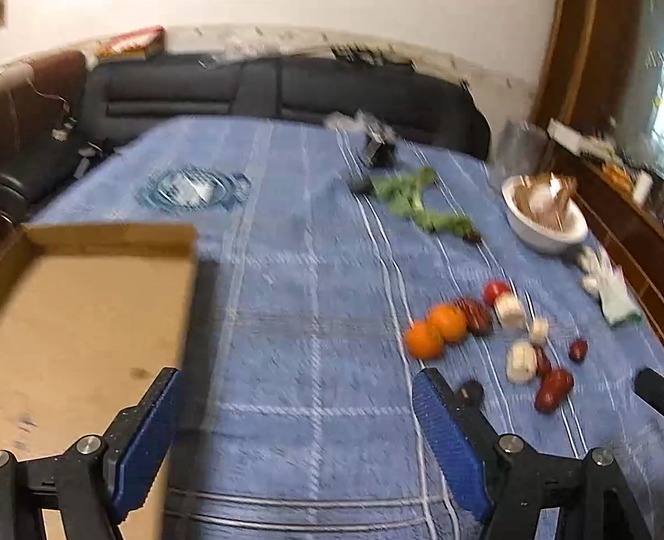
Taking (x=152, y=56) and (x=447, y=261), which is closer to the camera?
(x=447, y=261)

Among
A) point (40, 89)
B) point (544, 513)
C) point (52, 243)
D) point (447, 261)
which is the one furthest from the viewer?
point (40, 89)

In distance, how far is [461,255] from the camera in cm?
39.6

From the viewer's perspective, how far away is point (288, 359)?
25.3 centimetres

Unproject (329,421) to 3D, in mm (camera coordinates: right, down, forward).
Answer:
(0, 101, 218)

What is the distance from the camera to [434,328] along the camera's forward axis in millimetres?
274

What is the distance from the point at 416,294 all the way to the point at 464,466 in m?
0.271

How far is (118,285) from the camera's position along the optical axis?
10.66 inches

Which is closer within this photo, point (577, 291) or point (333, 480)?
point (333, 480)

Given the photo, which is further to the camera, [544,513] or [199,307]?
[199,307]

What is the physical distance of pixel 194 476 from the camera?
168 mm

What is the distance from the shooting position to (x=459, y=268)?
1.241 feet

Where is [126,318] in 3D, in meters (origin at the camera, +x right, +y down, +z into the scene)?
(-0.166, 0.039, 0.245)

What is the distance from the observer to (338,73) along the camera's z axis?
1.240 metres

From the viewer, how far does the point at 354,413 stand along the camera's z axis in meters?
0.227

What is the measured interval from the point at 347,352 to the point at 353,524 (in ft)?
0.442

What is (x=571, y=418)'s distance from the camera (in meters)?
0.239

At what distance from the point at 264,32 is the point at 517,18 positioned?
1219 mm

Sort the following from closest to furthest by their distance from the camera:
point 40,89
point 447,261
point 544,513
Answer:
point 544,513, point 447,261, point 40,89

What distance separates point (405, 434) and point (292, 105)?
1.313 meters

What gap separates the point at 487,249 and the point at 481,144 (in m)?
1.143

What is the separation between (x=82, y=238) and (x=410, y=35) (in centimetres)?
156.8

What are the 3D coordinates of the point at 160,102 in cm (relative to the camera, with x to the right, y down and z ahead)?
(-71.7, -72.7, 123.4)
